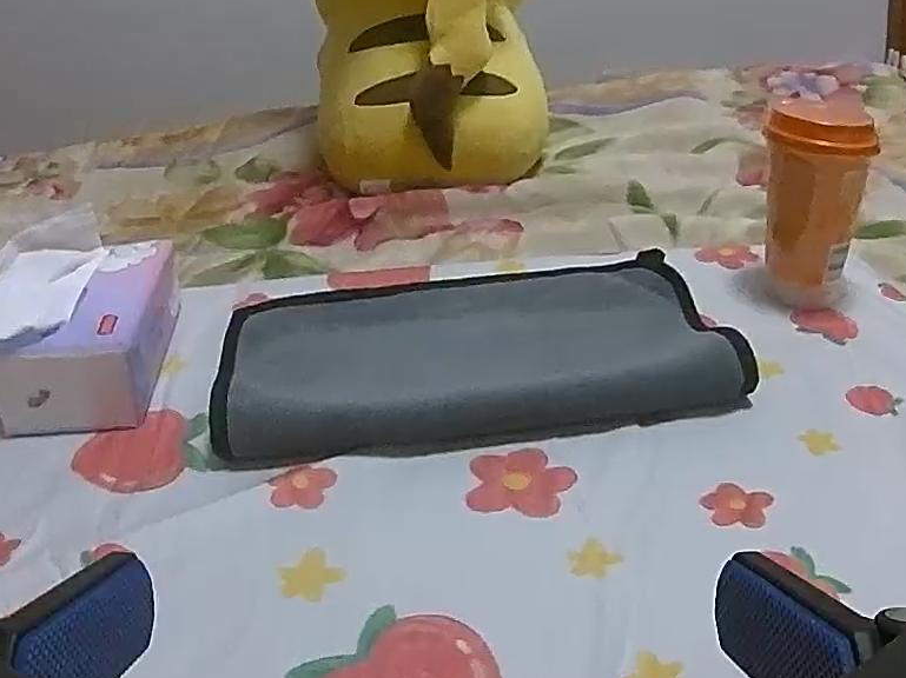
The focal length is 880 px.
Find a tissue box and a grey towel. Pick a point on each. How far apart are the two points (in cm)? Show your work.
Tissue box: at (83, 336), depth ≈ 46.2 cm
Grey towel: at (477, 359), depth ≈ 50.3 cm
Difference across the image ≈ 22.1 cm
Depth difference = 50.3 - 46.2 = 4.1 cm
Straight-line distance = √(difference across the image² + depth difference²) = √(22.1² + 4.1²) = 22.5 cm
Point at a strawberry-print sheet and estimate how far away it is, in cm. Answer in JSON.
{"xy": [434, 557], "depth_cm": 38.4}
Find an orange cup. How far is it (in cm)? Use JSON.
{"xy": [817, 206], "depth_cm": 54.2}
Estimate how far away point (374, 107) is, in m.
0.807
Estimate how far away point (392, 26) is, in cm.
80.3
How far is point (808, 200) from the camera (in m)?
0.542
